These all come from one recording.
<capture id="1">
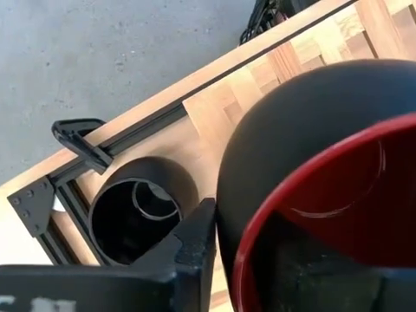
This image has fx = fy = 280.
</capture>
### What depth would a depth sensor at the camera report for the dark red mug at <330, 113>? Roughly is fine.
7 cm from the camera.

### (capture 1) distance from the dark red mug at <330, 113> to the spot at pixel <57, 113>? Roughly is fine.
roughly 129 cm

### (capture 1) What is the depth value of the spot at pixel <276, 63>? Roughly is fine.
Somewhere near 16 cm.

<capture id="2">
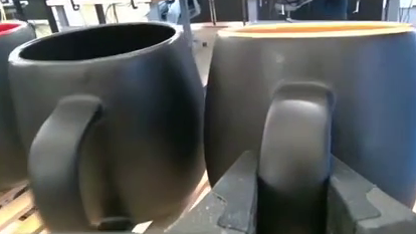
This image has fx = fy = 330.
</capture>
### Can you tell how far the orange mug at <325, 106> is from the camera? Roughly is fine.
That's 9 cm.

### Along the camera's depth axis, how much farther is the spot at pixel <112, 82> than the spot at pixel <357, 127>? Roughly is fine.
Estimated 5 cm.

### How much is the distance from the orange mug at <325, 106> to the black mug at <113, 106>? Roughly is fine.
About 9 cm.

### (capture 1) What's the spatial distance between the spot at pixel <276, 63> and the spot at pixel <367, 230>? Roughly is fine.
It's about 10 cm.

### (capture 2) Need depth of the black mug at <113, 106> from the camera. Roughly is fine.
Depth: 15 cm.

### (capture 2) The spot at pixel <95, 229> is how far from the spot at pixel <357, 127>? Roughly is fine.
Roughly 12 cm.

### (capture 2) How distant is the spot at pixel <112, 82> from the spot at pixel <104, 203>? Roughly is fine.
Somewhere around 6 cm.

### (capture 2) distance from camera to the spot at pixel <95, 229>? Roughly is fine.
The spot at pixel <95, 229> sits about 15 cm away.

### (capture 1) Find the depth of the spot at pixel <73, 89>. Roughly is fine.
That's 114 cm.

